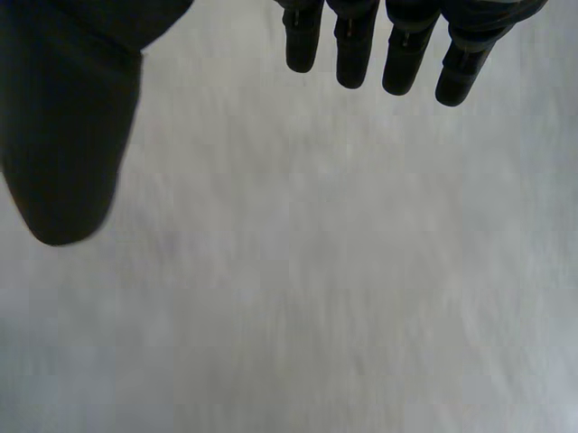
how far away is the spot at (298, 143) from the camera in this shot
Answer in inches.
21.1 in.
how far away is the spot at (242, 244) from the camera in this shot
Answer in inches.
20.8 in.
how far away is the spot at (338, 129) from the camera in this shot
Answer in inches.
21.6 in.
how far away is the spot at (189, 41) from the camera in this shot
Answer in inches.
19.2 in.
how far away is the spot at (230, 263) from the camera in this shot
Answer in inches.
20.7 in.
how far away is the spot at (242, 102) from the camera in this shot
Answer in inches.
20.2 in.
